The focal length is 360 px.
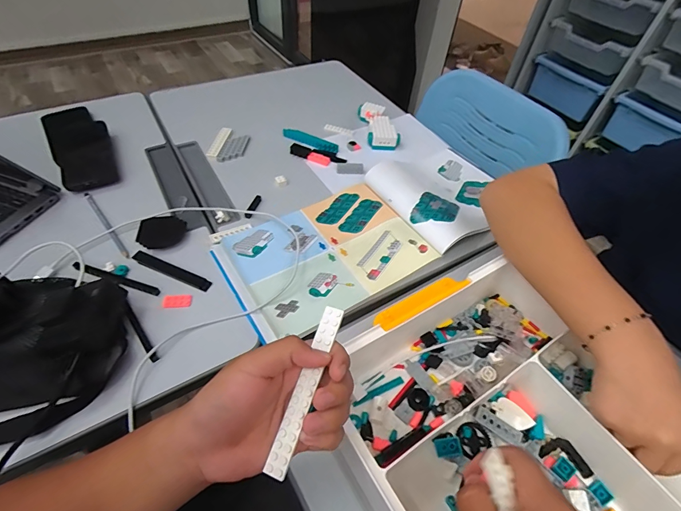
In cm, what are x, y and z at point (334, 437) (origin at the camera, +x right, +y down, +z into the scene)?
(-0.4, 13.3, 26.1)

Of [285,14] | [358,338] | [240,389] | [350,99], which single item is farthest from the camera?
[285,14]

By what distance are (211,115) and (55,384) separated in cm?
74.5

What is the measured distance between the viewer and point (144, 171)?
578 millimetres

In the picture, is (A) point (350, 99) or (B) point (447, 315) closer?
(B) point (447, 315)

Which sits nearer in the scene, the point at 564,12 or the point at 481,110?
the point at 481,110

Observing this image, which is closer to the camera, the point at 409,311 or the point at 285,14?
the point at 409,311

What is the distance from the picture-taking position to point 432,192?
59.7 centimetres

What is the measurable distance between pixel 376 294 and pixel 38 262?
425mm

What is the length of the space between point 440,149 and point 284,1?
171.1cm

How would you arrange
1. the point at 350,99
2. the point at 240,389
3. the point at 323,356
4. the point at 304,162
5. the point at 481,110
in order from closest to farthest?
the point at 240,389 → the point at 323,356 → the point at 304,162 → the point at 481,110 → the point at 350,99

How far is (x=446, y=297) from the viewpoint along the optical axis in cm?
39.4

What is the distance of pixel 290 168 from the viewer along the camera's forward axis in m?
0.64

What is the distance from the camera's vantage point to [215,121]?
937 millimetres

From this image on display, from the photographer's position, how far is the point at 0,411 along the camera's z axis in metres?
0.36

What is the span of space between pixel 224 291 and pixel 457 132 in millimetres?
711

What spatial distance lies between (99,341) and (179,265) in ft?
0.42

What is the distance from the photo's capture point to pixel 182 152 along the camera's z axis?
0.65 meters

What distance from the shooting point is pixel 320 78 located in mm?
1002

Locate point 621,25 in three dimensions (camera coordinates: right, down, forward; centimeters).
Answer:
(86.3, -70.7, 110.0)

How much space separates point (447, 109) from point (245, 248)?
0.65 meters

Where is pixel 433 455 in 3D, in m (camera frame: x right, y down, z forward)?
(0.091, 0.196, 0.350)

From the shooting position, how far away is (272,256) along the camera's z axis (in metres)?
0.50
